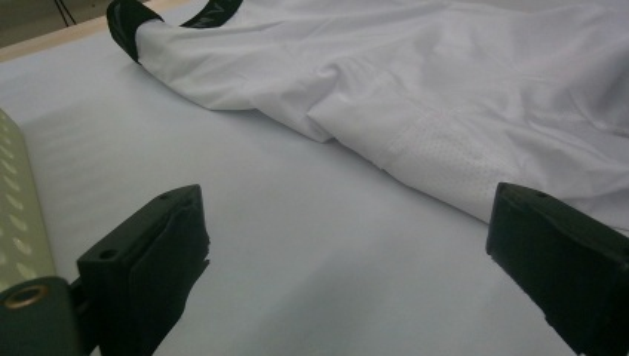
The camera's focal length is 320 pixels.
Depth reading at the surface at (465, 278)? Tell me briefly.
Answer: Close to 139 mm.
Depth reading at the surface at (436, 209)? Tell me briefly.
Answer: Close to 162 mm.
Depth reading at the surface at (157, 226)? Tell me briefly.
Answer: Close to 73 mm.
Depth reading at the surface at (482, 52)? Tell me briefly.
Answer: Close to 248 mm.
